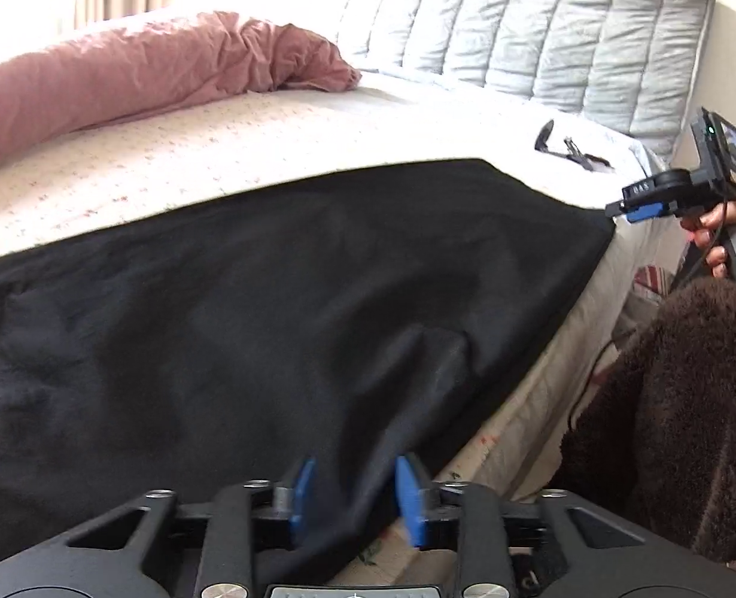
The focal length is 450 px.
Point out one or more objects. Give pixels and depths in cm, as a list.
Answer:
- black pants (236, 325): 26.3 cm
- rolled pink duvet (87, 91): 59.7 cm

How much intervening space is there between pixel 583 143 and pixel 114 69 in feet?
3.389

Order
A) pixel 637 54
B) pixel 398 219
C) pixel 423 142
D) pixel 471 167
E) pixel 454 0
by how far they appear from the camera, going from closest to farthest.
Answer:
1. pixel 398 219
2. pixel 471 167
3. pixel 423 142
4. pixel 637 54
5. pixel 454 0

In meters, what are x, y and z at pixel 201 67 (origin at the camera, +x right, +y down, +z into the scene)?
(-0.338, -0.496, 0.805)

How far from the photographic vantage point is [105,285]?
270 mm

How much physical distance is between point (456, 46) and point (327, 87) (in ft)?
1.488

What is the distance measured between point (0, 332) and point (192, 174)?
1.029 feet

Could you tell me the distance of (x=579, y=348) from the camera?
348 millimetres

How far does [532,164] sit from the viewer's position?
73.2 centimetres

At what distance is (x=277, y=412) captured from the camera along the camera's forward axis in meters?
0.213

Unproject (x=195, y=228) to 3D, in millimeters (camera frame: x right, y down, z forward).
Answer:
(-140, -61, 347)

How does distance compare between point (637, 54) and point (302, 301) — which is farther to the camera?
point (637, 54)

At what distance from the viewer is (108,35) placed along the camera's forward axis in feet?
2.123

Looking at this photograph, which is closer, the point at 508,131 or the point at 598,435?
the point at 598,435

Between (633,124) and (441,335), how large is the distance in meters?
1.029

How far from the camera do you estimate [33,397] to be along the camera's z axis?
18.4 cm

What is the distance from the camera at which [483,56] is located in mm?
1127

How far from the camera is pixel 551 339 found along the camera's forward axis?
0.309 meters
